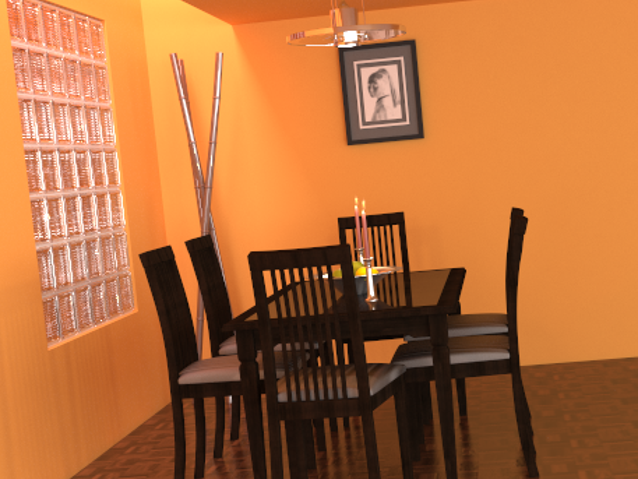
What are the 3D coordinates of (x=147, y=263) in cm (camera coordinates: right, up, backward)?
(-53, -8, -392)

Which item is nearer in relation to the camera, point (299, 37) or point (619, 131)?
point (299, 37)

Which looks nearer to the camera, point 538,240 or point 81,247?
point 81,247

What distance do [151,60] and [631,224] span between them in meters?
2.38

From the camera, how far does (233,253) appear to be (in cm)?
594

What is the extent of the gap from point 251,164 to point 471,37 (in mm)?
1185

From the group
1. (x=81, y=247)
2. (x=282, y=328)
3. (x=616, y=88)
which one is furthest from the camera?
(x=616, y=88)

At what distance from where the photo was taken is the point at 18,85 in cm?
437

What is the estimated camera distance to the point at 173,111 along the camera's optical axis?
19.5 ft

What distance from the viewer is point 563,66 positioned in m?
5.67

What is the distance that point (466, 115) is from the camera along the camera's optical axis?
18.8 ft

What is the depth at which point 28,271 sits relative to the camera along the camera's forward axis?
4243mm

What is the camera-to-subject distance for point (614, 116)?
5.65 m

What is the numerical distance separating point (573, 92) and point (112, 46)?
6.81 ft

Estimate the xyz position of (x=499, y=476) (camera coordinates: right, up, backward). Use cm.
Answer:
(56, -74, -382)

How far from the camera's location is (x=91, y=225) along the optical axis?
16.3 feet

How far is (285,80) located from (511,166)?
1133 millimetres

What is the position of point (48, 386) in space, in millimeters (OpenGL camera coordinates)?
(-929, -506, -4313)

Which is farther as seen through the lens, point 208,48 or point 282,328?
point 208,48

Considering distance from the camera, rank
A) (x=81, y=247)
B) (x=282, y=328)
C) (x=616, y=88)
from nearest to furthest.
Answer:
(x=282, y=328) → (x=81, y=247) → (x=616, y=88)

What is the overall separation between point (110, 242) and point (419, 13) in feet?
5.84

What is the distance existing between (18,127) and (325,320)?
151cm

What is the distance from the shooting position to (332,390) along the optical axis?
11.1ft
